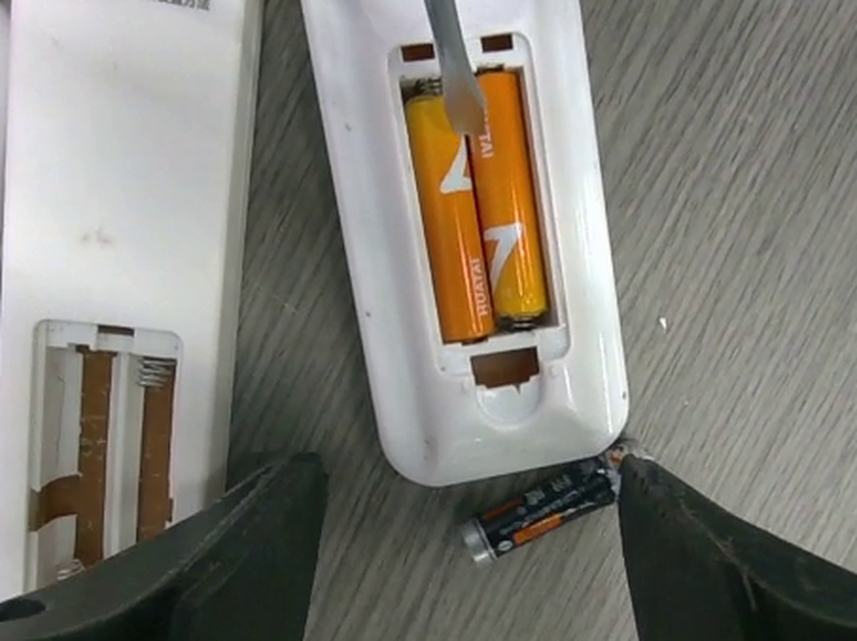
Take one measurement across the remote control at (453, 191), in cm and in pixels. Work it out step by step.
True size ≈ 4.7 cm
Opposite edges: (340, 208), (600, 171)
Apparent size = √((600 − 340)² + (208 − 171)²) = 263 px
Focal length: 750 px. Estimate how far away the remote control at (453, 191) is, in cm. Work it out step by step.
Depth = focal length × true size ÷ apparent size = 750 × 4.7 ÷ 263 = 13.4 cm
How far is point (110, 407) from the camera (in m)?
0.128
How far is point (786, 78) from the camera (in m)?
0.154
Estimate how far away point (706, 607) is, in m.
0.093
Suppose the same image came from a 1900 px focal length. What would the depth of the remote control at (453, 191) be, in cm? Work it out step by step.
Depth = focal length × true size ÷ apparent size = 1900 × 4.7 ÷ 263 = 34.0 cm
